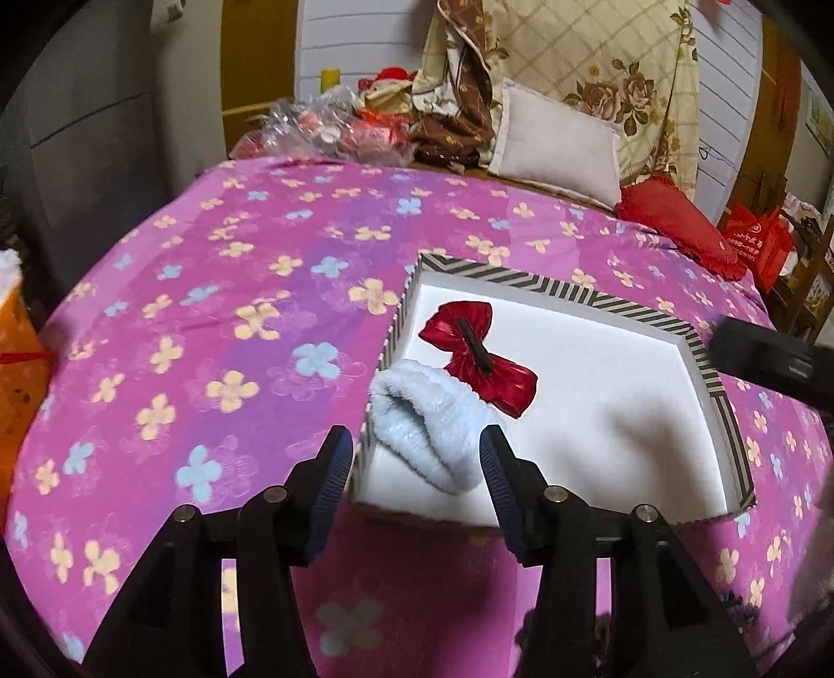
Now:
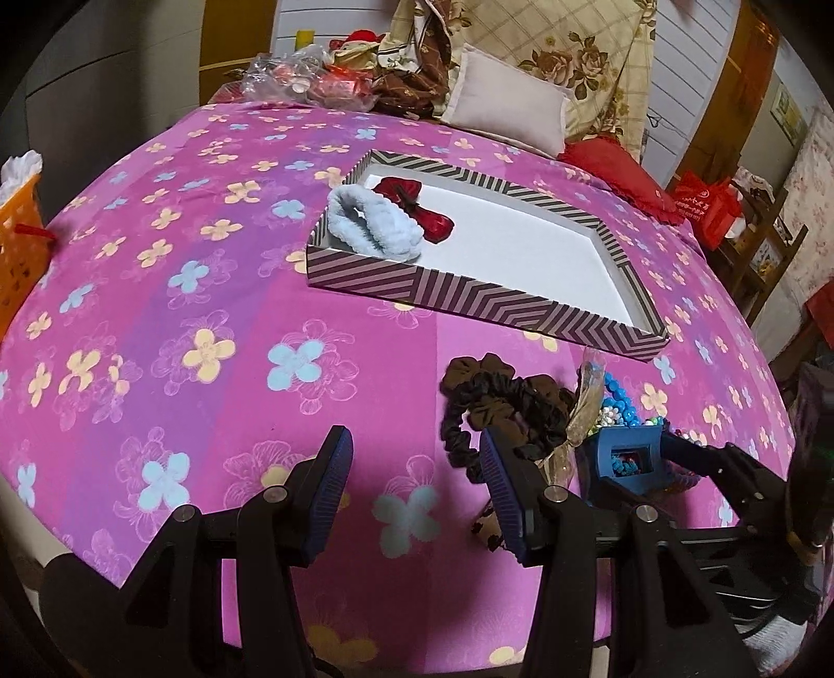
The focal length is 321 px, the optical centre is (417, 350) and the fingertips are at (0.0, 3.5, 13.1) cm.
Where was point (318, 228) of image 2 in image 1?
[364, 434]
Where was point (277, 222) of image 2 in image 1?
[302, 387]
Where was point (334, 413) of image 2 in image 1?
out of view
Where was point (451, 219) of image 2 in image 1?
[532, 371]
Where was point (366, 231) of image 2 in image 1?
[424, 437]
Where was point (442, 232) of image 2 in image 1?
[524, 399]
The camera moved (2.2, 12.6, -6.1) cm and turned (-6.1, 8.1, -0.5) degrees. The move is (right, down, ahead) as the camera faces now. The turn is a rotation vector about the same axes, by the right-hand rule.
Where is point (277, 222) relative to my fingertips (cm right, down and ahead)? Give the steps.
In image 1: (302, 387)
Lens distortion: too large to triangulate
Depth by eye ≈ 27.3 cm
Right of the camera ≈ -13.6 cm
Down from the camera ≈ -12.4 cm
From the fingertips = (right, down, depth) - fingertips = (-13.6, -12.4, 27.3) - (0.0, 3.5, 13.1) = (-13.6, -15.9, 14.2) cm
Is that point where the fingertips would close? no
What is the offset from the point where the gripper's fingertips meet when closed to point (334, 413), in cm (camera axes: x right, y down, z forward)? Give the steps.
In image 1: out of view, so can't triangulate
Depth by eye ≈ 17.7 cm
Right of the camera ≈ -4.7 cm
Down from the camera ≈ 3.6 cm
From the fingertips = (right, down, depth) - fingertips = (-4.7, 3.6, 17.7) - (0.0, 3.5, 13.1) = (-4.7, 0.1, 4.6) cm
Is that point where the fingertips would close? no
